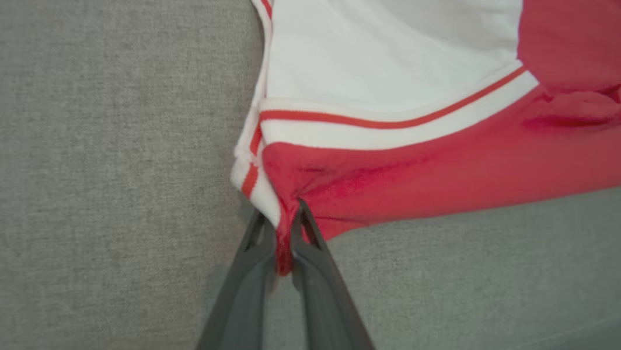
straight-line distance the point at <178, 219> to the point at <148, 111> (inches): 2.0
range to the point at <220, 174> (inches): 4.8
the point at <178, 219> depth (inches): 4.5
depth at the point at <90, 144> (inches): 4.4
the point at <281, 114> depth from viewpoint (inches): 4.8
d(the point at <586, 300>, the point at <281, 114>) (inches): 7.7
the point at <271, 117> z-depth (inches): 4.7
